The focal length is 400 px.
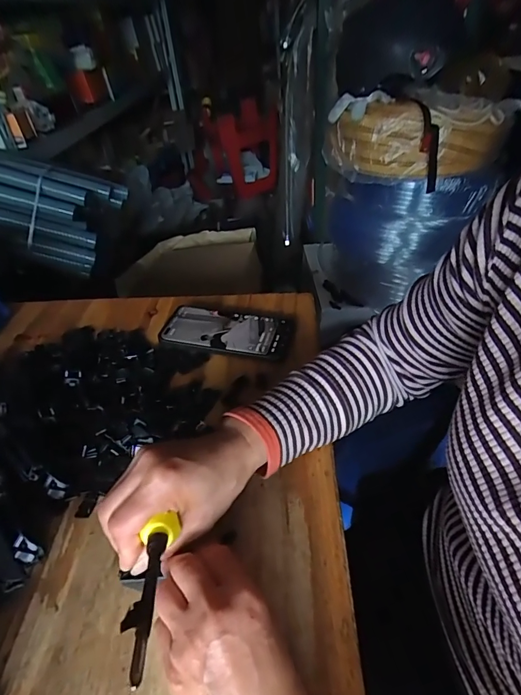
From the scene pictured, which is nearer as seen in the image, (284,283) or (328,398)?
(328,398)

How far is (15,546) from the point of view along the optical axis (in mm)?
299

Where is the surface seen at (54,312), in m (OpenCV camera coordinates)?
(-0.299, -0.051, 0.586)

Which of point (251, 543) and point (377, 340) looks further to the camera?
point (377, 340)

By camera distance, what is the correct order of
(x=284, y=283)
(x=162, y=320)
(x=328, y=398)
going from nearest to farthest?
(x=328, y=398), (x=162, y=320), (x=284, y=283)

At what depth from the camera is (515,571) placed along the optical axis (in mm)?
198

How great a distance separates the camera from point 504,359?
0.228 m

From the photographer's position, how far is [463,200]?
0.837 metres

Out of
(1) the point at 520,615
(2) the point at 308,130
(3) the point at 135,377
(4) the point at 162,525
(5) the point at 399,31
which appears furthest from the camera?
(2) the point at 308,130

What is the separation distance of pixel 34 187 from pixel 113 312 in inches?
15.71

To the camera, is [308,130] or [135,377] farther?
[308,130]

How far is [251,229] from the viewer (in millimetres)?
1288

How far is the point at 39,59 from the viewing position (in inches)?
43.55

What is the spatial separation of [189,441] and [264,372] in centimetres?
16.6

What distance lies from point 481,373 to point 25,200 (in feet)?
2.789

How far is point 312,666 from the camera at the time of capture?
0.836ft

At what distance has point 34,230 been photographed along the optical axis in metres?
0.779

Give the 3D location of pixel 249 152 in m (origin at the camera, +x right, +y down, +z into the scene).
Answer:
(-0.068, -1.240, 2.576)

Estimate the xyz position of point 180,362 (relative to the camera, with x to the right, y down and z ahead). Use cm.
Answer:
(-9.6, 1.8, 48.6)

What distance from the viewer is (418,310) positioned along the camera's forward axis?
338 mm

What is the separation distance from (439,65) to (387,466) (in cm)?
74.1

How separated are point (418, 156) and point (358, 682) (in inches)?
31.41

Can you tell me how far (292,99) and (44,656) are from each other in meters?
1.210
